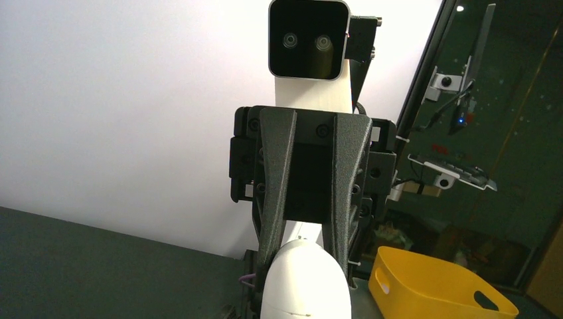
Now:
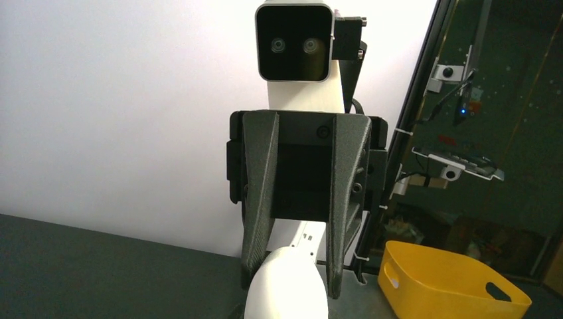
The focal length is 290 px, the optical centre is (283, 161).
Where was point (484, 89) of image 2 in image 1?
[477, 100]
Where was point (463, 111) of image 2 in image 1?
[460, 120]
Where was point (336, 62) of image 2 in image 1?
[347, 61]
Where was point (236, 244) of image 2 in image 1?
[227, 244]
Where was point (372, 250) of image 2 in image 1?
[362, 255]
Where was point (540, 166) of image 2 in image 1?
[528, 178]
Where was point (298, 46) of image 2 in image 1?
[311, 42]
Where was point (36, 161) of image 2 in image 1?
[26, 151]
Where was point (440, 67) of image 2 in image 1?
[439, 76]
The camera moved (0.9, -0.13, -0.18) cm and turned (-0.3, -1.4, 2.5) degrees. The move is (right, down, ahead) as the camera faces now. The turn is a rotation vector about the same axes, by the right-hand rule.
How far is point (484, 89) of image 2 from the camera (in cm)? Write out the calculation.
Match in image 1: (477, 100)
Lens distortion: small
Without the rotation = (477, 100) rotated by (0.3, 1.4, -2.5) degrees = (485, 89)
Parallax in x = 485 - 484 = 1 px, too small to triangulate
Estimated depth: about 253.0 cm
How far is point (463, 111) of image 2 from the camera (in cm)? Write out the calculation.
Match in image 1: (460, 120)
Lens distortion: small
Without the rotation = (460, 120) rotated by (0.3, 1.4, -2.5) degrees = (468, 110)
Parallax in x = 468 - 463 = 5 px, too small to triangulate
Estimated depth: about 56.3 cm
